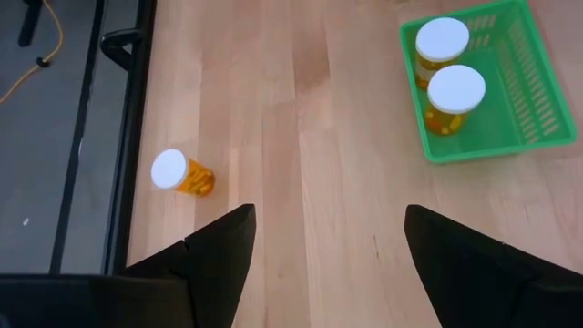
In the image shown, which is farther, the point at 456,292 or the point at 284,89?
the point at 284,89

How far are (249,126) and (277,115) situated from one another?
0.040 m

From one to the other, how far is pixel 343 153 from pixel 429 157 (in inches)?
3.83

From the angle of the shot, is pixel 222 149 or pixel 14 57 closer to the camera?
pixel 222 149

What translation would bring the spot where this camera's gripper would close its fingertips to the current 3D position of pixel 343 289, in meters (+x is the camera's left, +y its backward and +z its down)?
(-0.040, -0.189, 0.105)

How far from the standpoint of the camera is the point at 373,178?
32.4 cm

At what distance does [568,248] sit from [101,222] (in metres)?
1.804

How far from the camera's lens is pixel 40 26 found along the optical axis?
2.235 m

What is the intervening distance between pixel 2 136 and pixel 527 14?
277.8 centimetres

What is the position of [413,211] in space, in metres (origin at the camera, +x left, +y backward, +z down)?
(-0.039, -0.096, 0.015)

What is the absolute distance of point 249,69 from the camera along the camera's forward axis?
41.7 centimetres

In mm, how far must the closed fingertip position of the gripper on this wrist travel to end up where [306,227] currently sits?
224

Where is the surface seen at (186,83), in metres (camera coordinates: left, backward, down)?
(0.163, -0.443, -0.126)

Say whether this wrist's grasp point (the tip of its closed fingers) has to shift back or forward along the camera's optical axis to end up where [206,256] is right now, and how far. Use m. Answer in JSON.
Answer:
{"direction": "back", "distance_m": 0.037}

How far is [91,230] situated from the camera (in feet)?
5.046

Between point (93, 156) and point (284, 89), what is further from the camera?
point (93, 156)

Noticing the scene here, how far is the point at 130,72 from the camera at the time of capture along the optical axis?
462mm

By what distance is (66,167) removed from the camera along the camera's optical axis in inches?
68.08

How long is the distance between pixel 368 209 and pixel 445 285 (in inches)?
9.57

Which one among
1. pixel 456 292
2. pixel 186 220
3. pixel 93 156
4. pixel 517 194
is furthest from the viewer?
pixel 93 156

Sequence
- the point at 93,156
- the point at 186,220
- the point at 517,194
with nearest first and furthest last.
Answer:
the point at 517,194
the point at 186,220
the point at 93,156

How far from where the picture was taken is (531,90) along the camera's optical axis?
0.275m

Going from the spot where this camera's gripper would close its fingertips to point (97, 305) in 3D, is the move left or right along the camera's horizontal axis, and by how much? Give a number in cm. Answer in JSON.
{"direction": "left", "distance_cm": 3.8}

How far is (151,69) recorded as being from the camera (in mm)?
472

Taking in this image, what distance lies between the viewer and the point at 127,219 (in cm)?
39.1

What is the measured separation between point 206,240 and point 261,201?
275 millimetres

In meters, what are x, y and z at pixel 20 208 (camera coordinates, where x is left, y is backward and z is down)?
(1.624, -1.731, 0.246)
